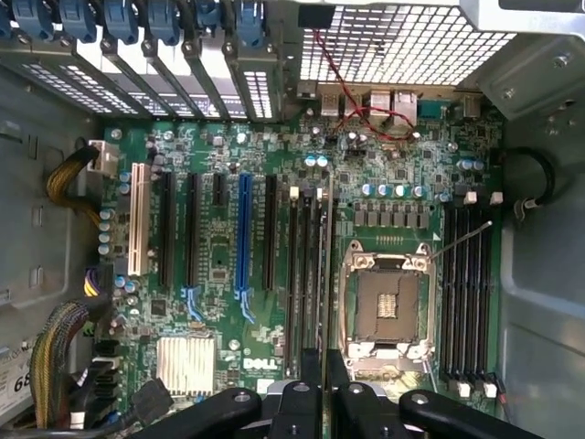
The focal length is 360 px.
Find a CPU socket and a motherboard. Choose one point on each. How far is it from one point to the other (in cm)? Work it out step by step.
CPU socket: pixel (384, 303), depth ≈ 28.9 cm
Motherboard: pixel (220, 275), depth ≈ 28.8 cm
Offset in the image plane ≈ 13.3 cm
Depth offset = 28.9 − 28.8 = 0.1 cm
Distance = √(offset in the image plane² + depth offset²) = √(13.3² + 0.1²) = 13.3 cm
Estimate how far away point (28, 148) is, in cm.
21.7
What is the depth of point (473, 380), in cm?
27.7
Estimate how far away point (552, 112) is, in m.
0.22
